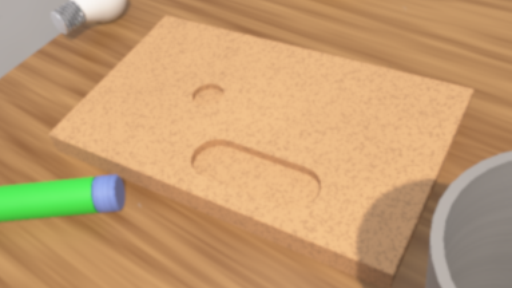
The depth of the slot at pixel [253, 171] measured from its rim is 0.5 centimetres.
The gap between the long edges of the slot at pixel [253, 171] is 2.5 centimetres.
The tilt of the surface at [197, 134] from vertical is 90 deg.
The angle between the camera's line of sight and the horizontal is 47 deg.
